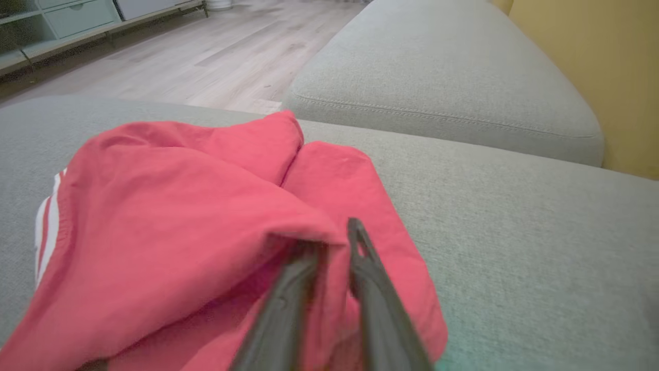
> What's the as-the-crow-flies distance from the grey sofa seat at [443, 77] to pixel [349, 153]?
about 341mm
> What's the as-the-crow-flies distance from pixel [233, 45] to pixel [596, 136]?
about 1998mm
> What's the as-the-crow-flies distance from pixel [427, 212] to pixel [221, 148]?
about 164mm
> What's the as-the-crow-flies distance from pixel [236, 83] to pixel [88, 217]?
about 1335mm
